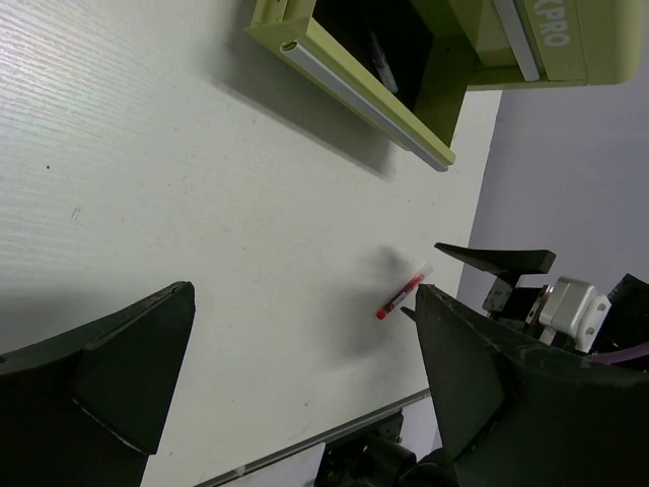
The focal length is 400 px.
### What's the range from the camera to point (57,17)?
Somewhere near 19.1 cm.

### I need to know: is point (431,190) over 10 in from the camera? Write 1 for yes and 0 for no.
1

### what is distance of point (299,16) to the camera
Around 22.2 cm.

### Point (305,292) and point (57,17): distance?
Best guess: 27.0 cm.

